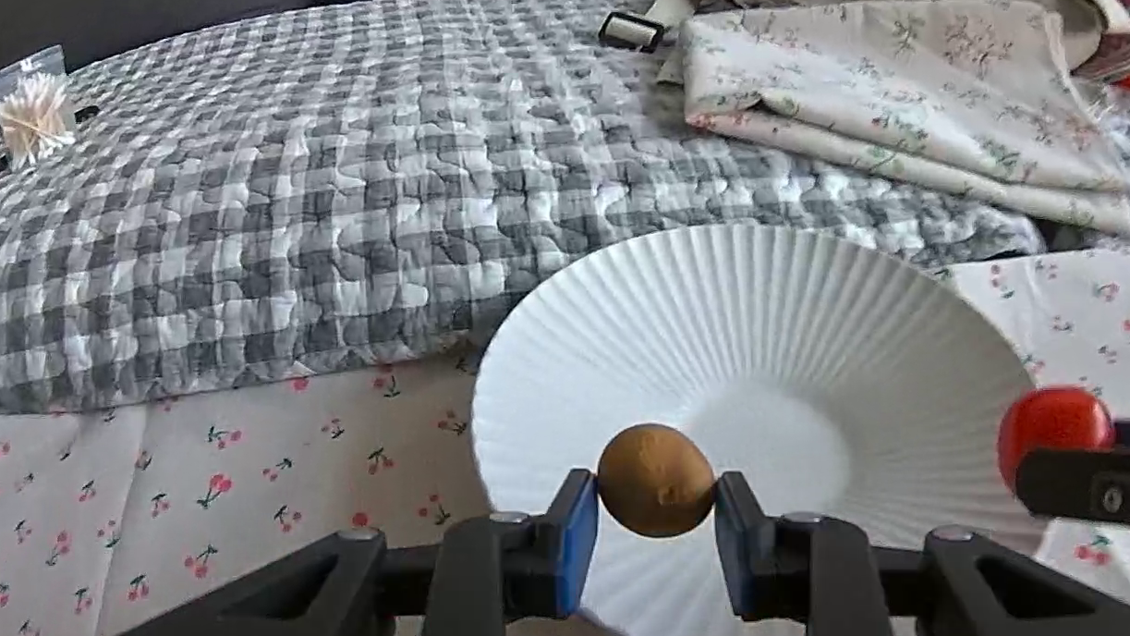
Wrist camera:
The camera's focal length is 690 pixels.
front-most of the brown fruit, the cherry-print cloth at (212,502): The brown fruit
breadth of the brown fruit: 1 inch
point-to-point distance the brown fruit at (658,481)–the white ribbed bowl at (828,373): 7 inches
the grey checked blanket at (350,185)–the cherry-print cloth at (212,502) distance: 6 inches
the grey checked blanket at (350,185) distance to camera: 12 inches
